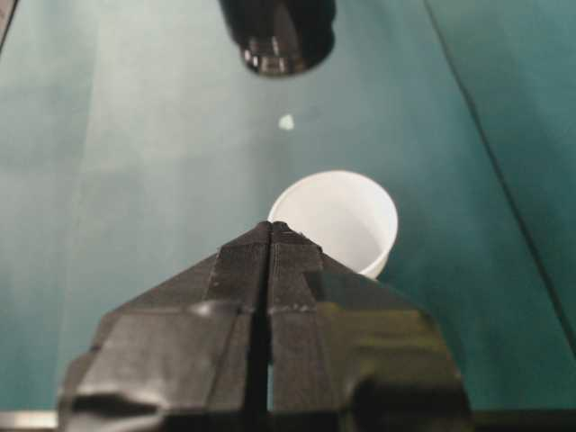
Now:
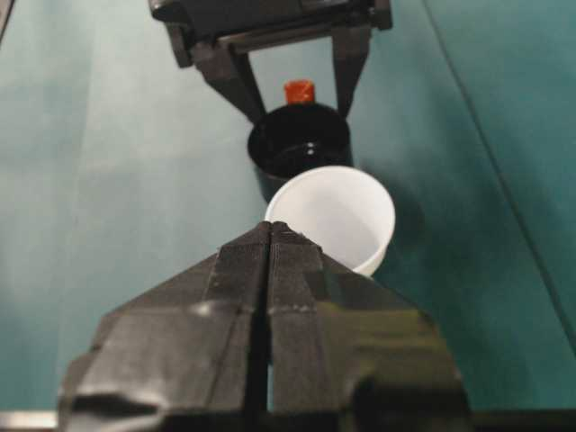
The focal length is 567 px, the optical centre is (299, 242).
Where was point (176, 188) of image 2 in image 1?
[179, 191]
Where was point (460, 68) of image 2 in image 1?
[462, 76]
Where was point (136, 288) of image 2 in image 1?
[137, 290]
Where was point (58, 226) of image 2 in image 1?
[59, 227]
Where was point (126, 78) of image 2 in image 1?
[129, 80]
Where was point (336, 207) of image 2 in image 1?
[339, 211]
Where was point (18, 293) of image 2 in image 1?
[18, 294]
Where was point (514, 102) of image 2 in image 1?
[516, 109]
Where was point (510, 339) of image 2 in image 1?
[512, 346]
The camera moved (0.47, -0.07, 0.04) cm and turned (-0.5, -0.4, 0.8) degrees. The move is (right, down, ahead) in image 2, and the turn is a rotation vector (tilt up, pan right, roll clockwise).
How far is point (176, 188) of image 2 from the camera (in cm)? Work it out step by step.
Match in image 1: (179, 191)
Lens distortion: small
With the camera's turn undone = (179, 191) rotated by (0.5, 0.4, -0.8) degrees = (182, 188)
Disparity in x = 182 - 176 = 6 px, too small to triangulate
Depth ≈ 46.6 cm
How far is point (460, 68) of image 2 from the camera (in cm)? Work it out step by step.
Match in image 1: (462, 76)
Lens distortion: small
With the camera's turn undone = (462, 76) rotated by (0.5, 0.4, -0.8) degrees = (464, 68)
Disparity in x = 464 - 460 = 4 px, too small to triangulate
Depth ≈ 49.4 cm
